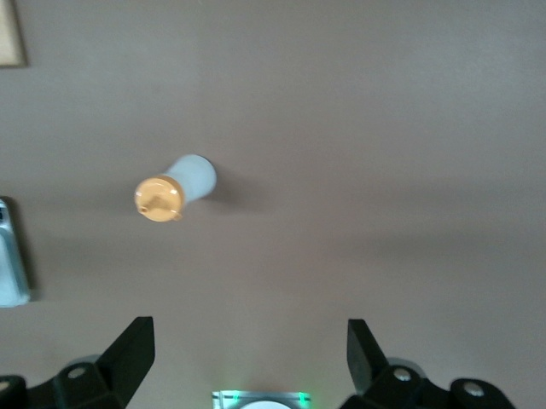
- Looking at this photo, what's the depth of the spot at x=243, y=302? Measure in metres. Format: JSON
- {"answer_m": 0.596}
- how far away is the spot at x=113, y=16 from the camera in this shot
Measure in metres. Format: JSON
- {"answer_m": 0.477}
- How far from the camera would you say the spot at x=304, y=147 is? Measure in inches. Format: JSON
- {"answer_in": 20.3}
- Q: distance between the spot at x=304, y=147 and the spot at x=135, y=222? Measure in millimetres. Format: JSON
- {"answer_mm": 312}
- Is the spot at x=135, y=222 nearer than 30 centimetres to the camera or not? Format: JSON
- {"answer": false}
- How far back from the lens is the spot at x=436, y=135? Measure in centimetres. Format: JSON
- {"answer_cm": 50.1}
